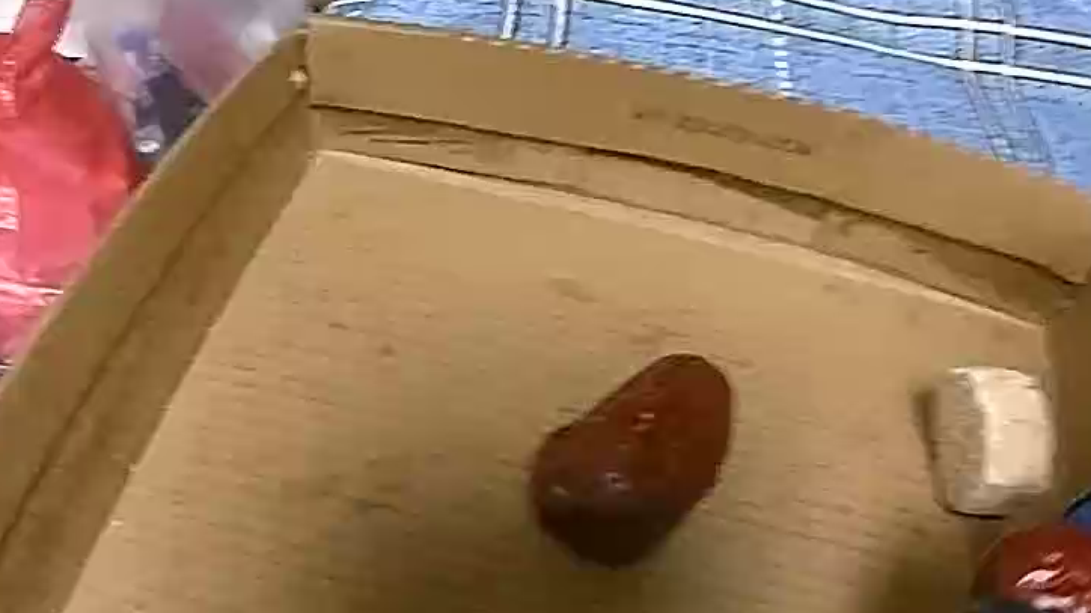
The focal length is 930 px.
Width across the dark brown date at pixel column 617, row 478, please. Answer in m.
0.024
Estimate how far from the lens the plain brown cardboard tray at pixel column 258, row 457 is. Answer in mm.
171
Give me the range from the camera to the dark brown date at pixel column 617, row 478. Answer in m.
0.150
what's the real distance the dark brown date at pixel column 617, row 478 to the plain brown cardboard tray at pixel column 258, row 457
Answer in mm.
69
